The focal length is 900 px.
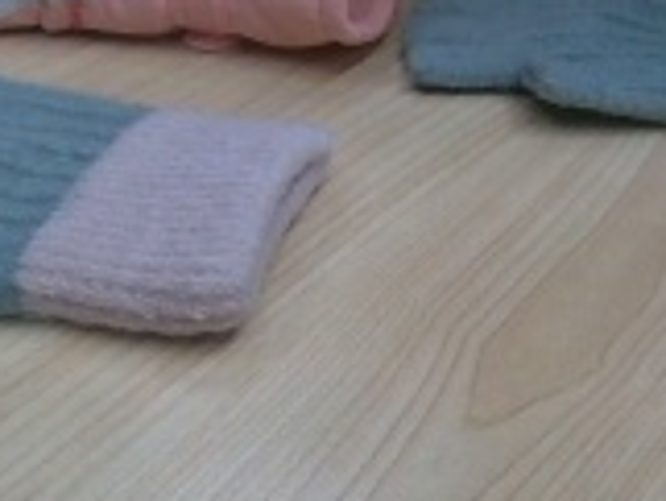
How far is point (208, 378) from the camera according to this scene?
18.3cm

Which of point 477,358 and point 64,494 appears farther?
point 477,358

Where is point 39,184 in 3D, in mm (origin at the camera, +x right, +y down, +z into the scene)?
(-74, -17, 222)

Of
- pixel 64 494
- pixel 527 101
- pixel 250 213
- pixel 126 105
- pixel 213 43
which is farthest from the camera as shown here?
pixel 213 43

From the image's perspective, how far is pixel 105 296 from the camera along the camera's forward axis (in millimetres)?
192

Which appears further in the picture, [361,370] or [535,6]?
[535,6]

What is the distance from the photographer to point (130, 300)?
19.1 centimetres

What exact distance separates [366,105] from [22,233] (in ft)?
0.400

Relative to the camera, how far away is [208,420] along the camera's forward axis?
173 mm

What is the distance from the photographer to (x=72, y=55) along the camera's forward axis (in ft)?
1.025

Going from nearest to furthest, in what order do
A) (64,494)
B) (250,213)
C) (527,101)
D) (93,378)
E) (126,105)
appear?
1. (64,494)
2. (93,378)
3. (250,213)
4. (126,105)
5. (527,101)

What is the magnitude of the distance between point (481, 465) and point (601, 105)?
0.143m

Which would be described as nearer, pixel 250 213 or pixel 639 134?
pixel 250 213

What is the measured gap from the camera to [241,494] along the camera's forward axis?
158 millimetres

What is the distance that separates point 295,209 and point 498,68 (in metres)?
0.102

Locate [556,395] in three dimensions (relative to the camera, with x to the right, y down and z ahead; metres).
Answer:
(0.044, 0.029, 0.183)

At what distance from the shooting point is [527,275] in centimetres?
21.6

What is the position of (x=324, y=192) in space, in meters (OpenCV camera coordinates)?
(-0.003, -0.015, 0.243)

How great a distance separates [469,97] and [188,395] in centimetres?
15.6

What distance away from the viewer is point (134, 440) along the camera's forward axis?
0.552 feet

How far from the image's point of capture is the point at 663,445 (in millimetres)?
173

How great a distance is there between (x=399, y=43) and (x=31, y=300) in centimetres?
18.1

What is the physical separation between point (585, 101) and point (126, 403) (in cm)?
16.8
